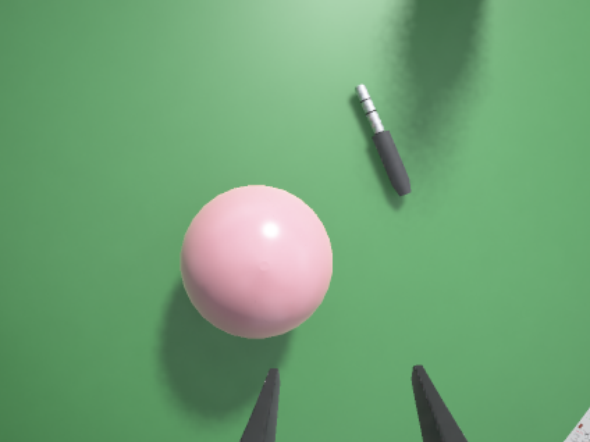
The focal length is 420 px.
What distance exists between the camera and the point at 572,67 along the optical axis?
0.873ft

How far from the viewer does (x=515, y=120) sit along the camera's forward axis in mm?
251

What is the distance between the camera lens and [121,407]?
19.9 cm

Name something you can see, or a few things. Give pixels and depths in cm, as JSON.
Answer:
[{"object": "ball", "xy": [256, 262], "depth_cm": 15.0}, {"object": "plug", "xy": [384, 145], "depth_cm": 22.2}]

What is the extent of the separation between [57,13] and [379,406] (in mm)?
301

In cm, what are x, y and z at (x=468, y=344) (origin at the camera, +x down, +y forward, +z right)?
(7.5, 23.6, 10.6)

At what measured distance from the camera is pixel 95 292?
0.201m

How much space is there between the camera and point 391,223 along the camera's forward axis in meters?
0.231

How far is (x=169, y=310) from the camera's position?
20.7 cm

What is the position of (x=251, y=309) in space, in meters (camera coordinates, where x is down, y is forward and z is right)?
(0.033, 0.153, -0.016)

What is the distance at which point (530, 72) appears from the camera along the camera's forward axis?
257mm

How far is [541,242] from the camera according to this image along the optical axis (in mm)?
250
